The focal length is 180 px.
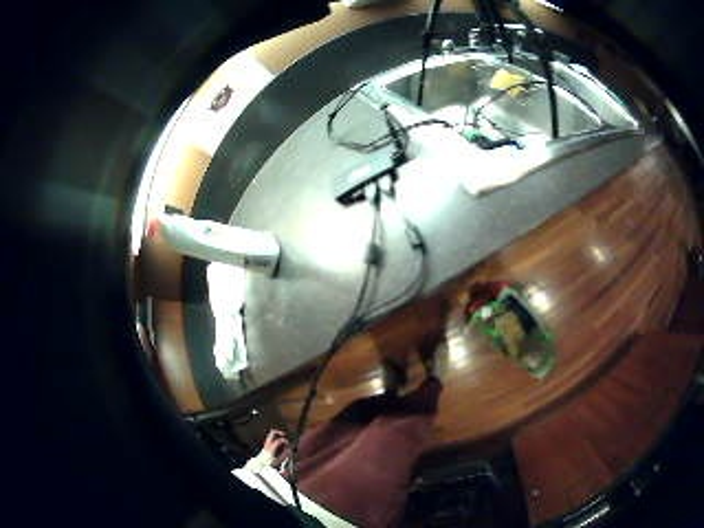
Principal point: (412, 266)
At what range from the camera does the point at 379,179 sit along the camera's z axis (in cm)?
20.7
